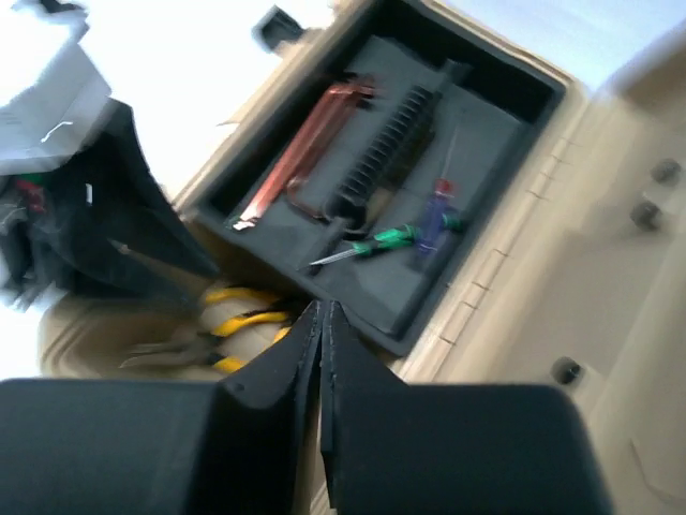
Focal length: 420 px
1. Give me the depth of point (334, 280). A rough figure will do.
359 millimeters
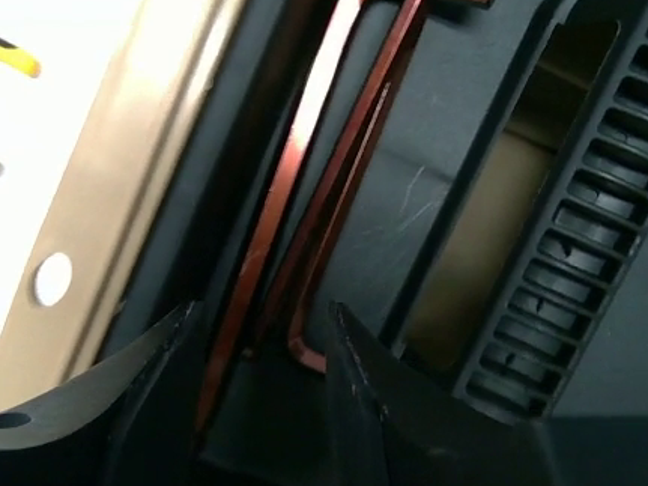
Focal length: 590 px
2. Give me the depth of point (59, 467). A rough figure will do.
55 millimeters
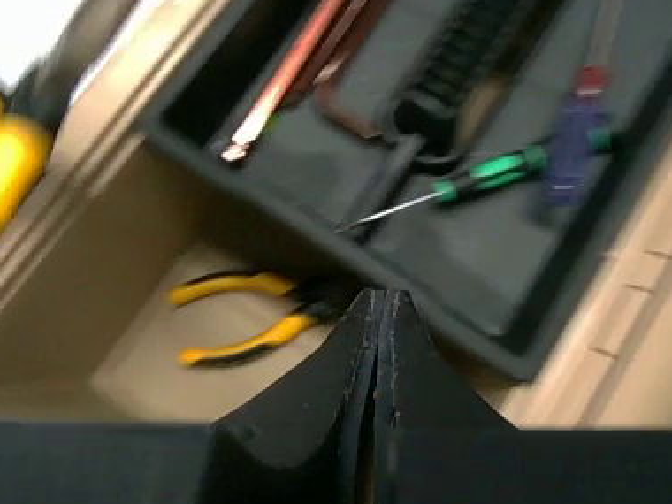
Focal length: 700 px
3. Give me the depth of point (488, 269). A rough figure will do.
335 millimeters
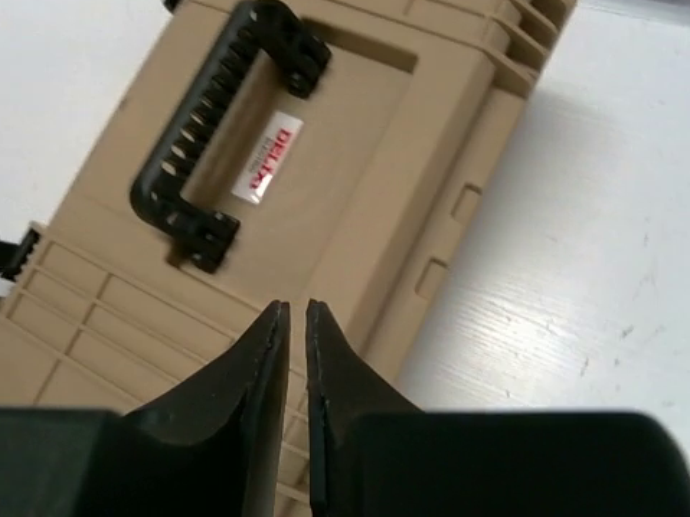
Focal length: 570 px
4. Give me the depth of point (72, 113). A rough figure will do.
630 millimeters
